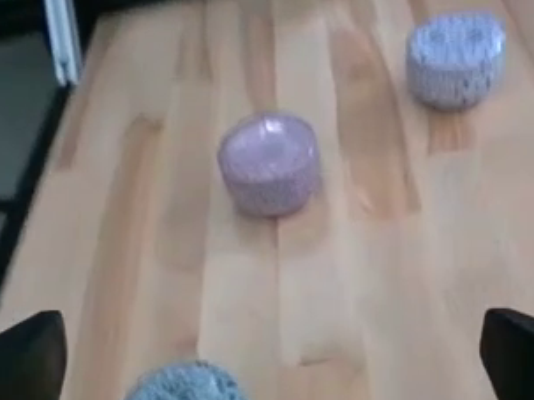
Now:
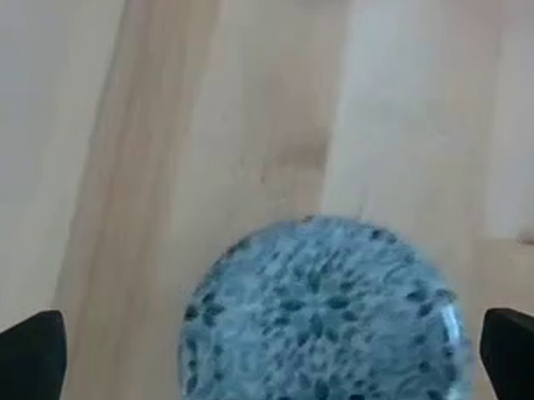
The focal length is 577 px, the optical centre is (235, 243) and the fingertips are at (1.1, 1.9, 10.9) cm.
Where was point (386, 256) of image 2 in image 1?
[204, 372]
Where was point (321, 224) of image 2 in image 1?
[176, 365]
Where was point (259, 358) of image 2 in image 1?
out of view
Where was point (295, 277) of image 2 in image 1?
[163, 390]
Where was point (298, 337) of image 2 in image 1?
out of view
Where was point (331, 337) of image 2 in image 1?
out of view
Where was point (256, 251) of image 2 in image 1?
[146, 382]
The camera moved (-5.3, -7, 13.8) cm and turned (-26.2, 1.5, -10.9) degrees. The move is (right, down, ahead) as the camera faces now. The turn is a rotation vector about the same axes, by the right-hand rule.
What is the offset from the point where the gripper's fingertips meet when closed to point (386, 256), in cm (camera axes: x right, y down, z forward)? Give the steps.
In image 1: (204, 372)
Lens distortion: small
With the camera's turn undone = (204, 372) rotated by (26.2, -1.5, 10.9) degrees = (190, 95)
Disparity in x = 190 - 386 = -196 px
Pixels from centre = 190 - 235 = -45 px
Depth = (focal length · move right - pixels from centre · move ahead) / disparity = (577 · (-5.3) - (-45) · 13.8) / (-196) = (-3058.1 - (-621)) / (-196) = -2437.1 / (-196) = 12.4 cm
Right of the camera = (x - centre x) · depth / focal length = (386 - 235) · 12.4 / 577 = 3.2 cm
Down from the camera = (y - centre y) · depth / focal length = (256 - 243) · 12.4 / 577 = 0.3 cm
Offset = (right, down, depth) - fingertips = (3.2, 0.3, 12.4) - (1.1, 1.9, 10.9) = (2.1, -1.6, 1.5) cm
Between the fingers? no
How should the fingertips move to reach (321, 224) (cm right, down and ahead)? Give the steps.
In image 1: (176, 365)
Lens distortion: small
With the camera's turn undone = (176, 365) rotated by (26.2, -1.5, 10.9) degrees = (163, 83)
Disparity in x = 163 - 321 = -158 px
Pixels from centre = 163 - 235 = -72 px
Depth = (focal length · move right - pixels from centre · move ahead) / disparity = (577 · (-5.3) - (-72) · 13.8) / (-158) = (-3058.1 - (-993.6)) / (-158) = -2064.5 / (-158) = 13.1 cm
Right of the camera = (x - centre x) · depth / focal length = (321 - 235) · 13.1 / 577 = 2.0 cm
Down from the camera = (y - centre y) · depth / focal length = (224 - 243) · 13.1 / 577 = -0.4 cm
Offset = (right, down, depth) - fingertips = (2.0, -0.4, 13.1) - (1.1, 1.9, 10.9) = (0.9, -2.3, 2.2) cm
Between the fingers? no
